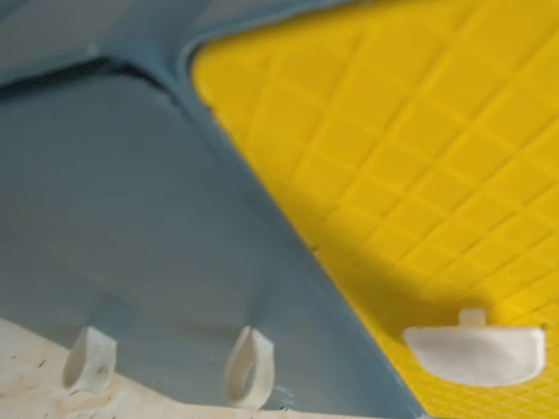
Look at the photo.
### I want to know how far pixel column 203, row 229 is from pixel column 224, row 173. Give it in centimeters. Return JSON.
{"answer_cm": 2.1}

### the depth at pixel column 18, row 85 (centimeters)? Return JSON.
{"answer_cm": 7.6}

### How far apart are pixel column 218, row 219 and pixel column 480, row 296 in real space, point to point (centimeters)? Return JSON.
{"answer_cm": 5.9}

